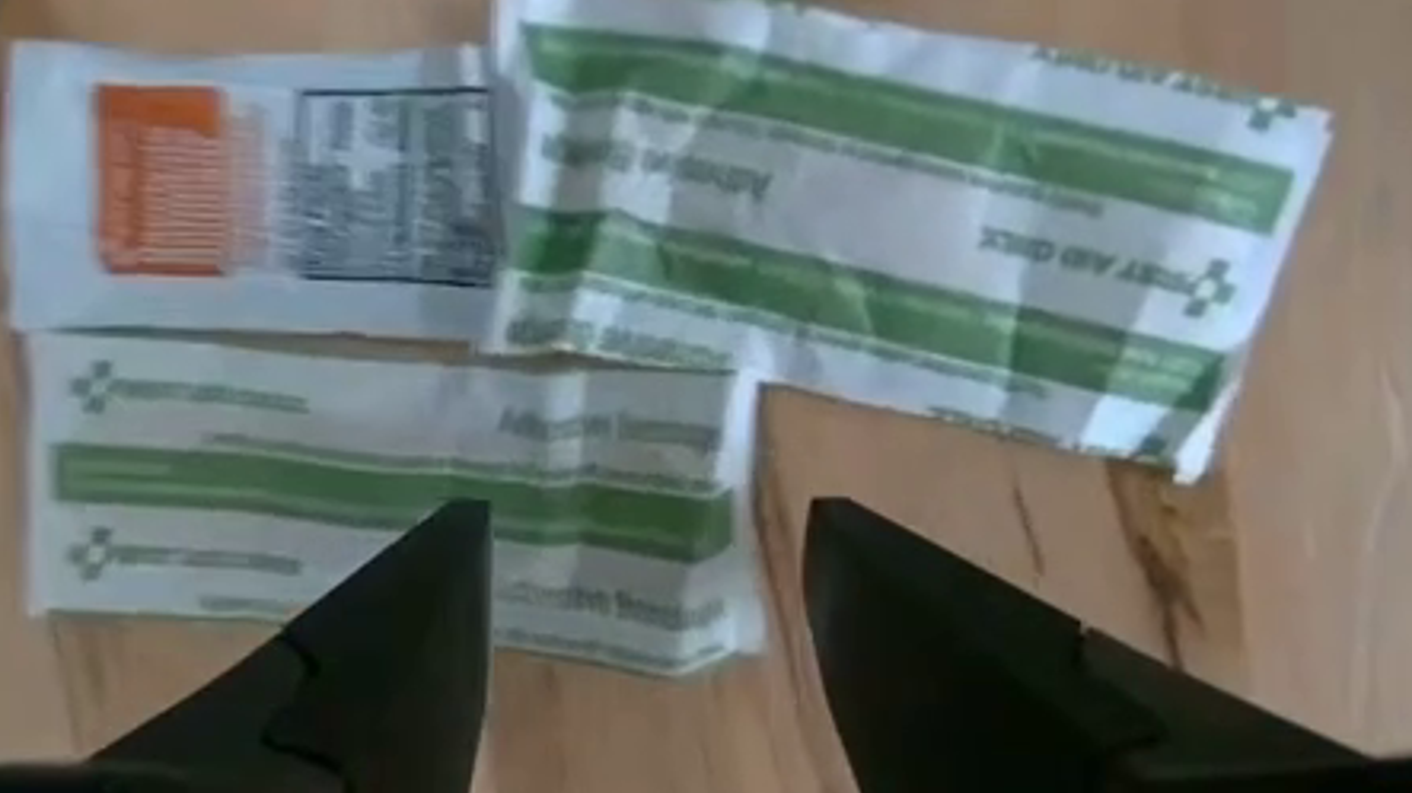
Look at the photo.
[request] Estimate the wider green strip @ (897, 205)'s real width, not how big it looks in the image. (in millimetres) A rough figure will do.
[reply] around 39 mm
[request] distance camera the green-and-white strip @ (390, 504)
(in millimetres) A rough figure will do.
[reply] around 117 mm
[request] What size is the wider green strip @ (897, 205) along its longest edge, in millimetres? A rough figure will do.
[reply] around 81 mm
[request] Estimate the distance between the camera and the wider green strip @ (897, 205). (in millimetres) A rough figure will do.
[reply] around 108 mm
